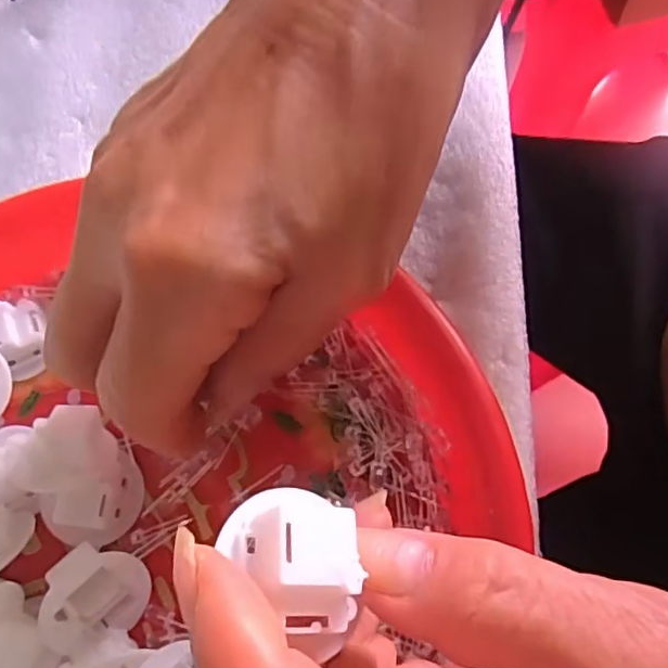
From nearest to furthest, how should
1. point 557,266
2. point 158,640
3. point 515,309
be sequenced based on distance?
point 158,640 → point 515,309 → point 557,266

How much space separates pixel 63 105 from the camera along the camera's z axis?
27.0cm

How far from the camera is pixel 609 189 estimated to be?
53.6cm

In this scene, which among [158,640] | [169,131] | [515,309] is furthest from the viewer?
[515,309]

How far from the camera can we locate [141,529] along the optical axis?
0.682ft

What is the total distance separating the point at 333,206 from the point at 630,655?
97mm

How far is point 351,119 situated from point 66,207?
0.450 ft

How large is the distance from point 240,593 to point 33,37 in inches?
10.75

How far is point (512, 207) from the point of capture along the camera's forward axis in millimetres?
246

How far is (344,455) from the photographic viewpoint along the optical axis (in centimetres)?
21.1

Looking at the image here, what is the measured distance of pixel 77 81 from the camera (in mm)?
274

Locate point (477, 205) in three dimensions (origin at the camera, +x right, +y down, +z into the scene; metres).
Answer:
(0.052, -0.046, 0.245)

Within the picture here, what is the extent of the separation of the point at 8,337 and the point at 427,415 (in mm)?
144

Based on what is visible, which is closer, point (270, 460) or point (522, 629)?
point (522, 629)

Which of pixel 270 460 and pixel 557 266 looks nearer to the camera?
pixel 270 460

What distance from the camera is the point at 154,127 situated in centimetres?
13.8

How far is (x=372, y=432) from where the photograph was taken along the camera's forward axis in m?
0.21

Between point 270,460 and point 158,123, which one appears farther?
point 270,460

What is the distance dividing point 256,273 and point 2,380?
136 mm

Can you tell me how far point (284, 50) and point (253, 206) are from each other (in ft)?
0.10

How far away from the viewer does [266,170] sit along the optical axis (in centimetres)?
12.4

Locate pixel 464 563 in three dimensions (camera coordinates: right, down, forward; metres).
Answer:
(0.024, 0.043, 0.122)

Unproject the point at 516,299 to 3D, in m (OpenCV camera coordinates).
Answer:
(0.063, -0.011, 0.234)
